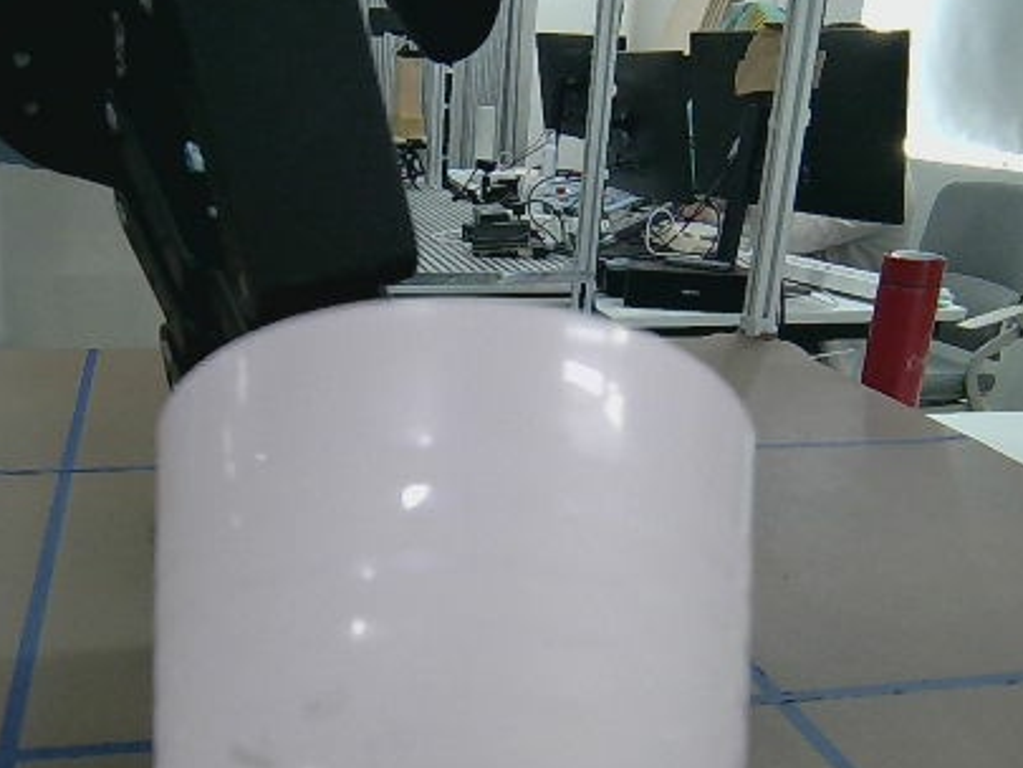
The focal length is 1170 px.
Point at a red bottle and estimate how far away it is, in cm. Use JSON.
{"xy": [895, 324], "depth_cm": 127.5}
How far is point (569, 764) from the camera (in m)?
0.132
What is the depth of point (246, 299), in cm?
21.1
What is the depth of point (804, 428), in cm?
107.6
